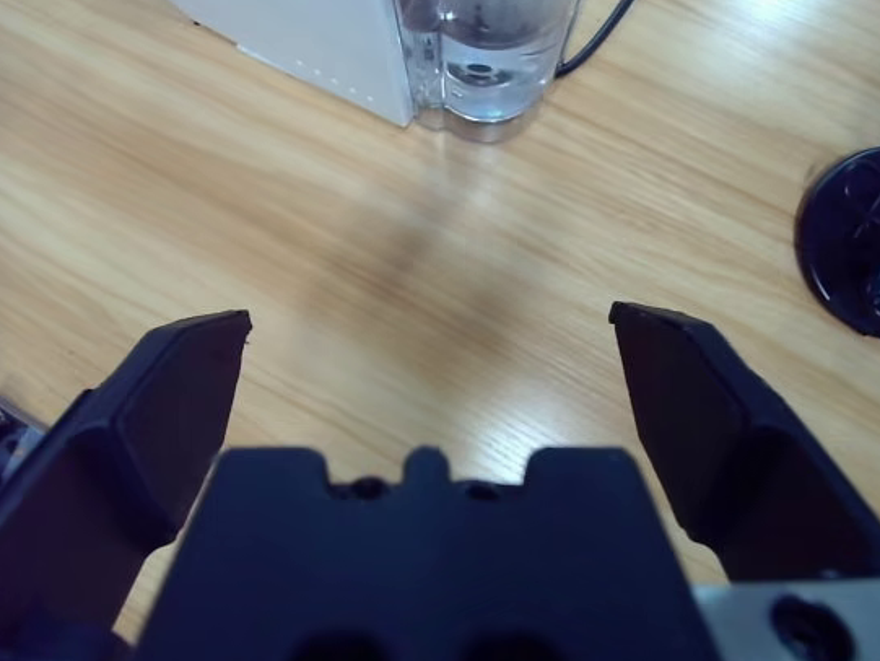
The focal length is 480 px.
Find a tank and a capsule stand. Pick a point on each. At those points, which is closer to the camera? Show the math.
Tank: at (487, 25), depth: about 19.3 cm
Capsule stand: at (869, 245), depth: about 25.5 cm
Compare the depths: 19.3 < 25.5
Closer to the camera: tank
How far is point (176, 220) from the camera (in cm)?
30.5
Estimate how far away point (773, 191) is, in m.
0.277
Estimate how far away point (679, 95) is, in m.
0.285
